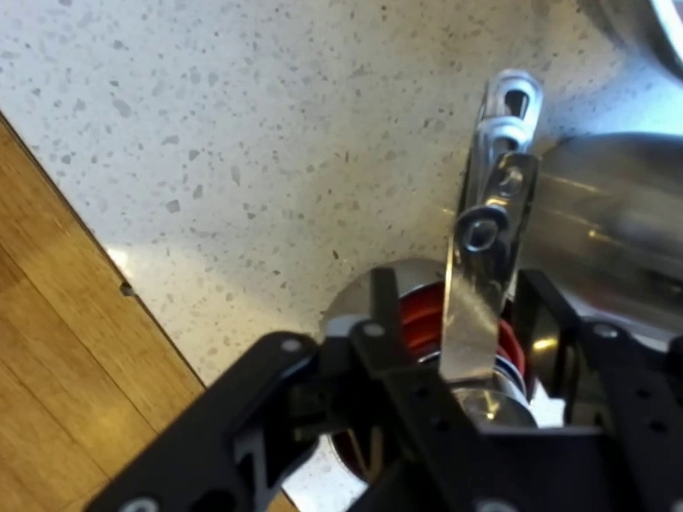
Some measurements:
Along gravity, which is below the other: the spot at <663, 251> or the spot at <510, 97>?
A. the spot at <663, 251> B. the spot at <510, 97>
B
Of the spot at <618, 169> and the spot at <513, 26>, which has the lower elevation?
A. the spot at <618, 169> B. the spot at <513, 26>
B
